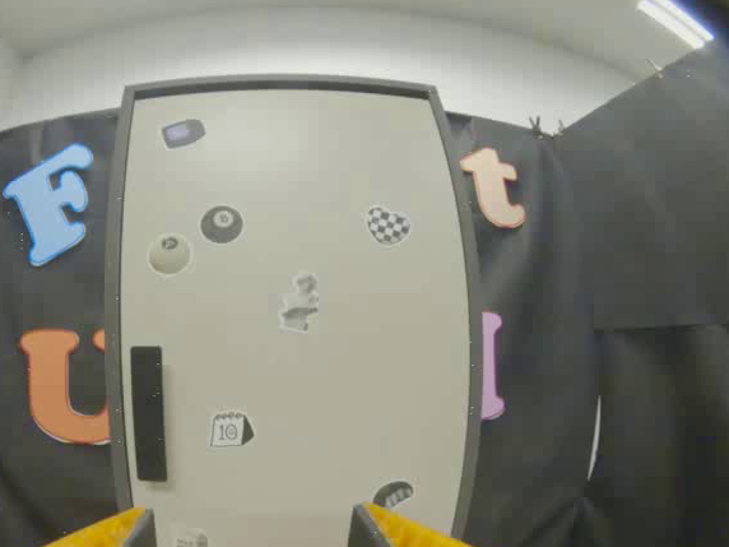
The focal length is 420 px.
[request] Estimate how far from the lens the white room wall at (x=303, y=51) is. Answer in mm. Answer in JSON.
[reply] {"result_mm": 1429}
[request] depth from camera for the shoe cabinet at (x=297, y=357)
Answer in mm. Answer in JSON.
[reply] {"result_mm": 361}
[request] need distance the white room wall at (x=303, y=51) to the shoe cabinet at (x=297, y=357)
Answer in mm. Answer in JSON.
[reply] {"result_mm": 1539}
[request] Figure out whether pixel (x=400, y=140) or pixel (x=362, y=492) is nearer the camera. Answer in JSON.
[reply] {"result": "pixel (x=362, y=492)"}
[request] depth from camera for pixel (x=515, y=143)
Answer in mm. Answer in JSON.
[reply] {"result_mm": 1133}
